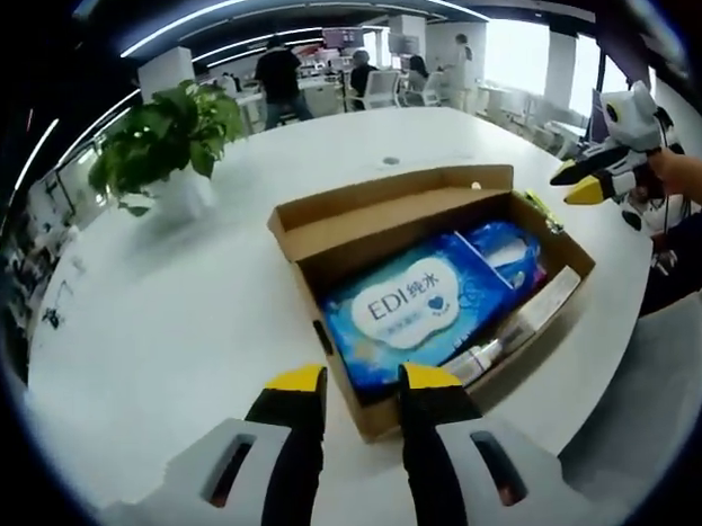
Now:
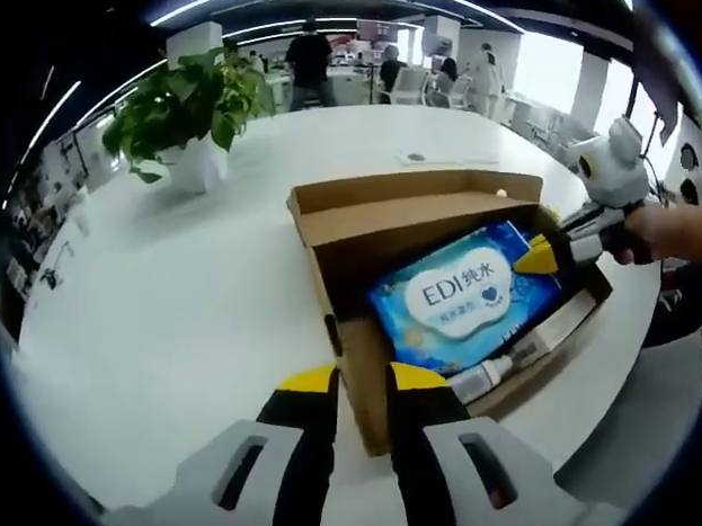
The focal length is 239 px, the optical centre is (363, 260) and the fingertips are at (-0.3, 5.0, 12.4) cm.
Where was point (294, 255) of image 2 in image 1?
[280, 271]
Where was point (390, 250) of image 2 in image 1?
[369, 255]
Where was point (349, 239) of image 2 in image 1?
[331, 249]
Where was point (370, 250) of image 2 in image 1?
[350, 258]
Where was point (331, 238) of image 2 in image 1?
[314, 250]
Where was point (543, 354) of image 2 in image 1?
[530, 335]
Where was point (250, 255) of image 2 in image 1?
[241, 275]
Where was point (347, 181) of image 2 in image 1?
[325, 194]
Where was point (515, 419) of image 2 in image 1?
[512, 402]
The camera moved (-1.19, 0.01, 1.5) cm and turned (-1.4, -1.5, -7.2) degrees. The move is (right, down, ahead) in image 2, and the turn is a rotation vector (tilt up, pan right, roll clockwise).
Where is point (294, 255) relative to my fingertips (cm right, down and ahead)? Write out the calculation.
Match in image 1: (280, 271)
Lens distortion: small
With the camera's turn undone = (280, 271) rotated by (1.4, 1.5, 7.2) degrees = (287, 255)
Parallax in x = 287 - 294 = -7 px, too small to triangulate
Depth ≈ 29.6 cm
Right of the camera ≈ -8.8 cm
Down from the camera ≈ -0.7 cm
From the fingertips = (right, down, depth) - fingertips = (-8.8, -0.7, 29.6) - (-0.3, 5.0, 12.4) = (-8.5, -5.7, 17.2) cm
Between the fingers? no
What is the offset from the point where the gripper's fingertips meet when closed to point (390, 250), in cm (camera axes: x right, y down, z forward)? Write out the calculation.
Match in image 1: (369, 255)
Lens distortion: small
With the camera's turn undone = (369, 255) rotated by (1.4, 1.5, 7.2) degrees = (376, 250)
Parallax in x = 376 - 390 = -14 px
Pixels from centre = 376 - 363 = 13 px
Depth = (focal length · move right - pixels from centre · move ahead) / parallax = (239 · (-1.19) - 13 · 1.5) / (-14) = (-284.41 - 19.5) / (-14) = -303.91 / (-14) = 21.7 cm
Right of the camera = (x - centre x) · depth / focal length = (390 - 363) · 21.7 / 239 = 2.5 cm
Down from the camera = (y - centre y) · depth / focal length = (250 - 260) · 21.7 / 239 = -0.9 cm
From the fingertips = (right, down, depth) - fingertips = (2.5, -0.9, 21.7) - (-0.3, 5.0, 12.4) = (2.8, -5.9, 9.3) cm
Between the fingers? no
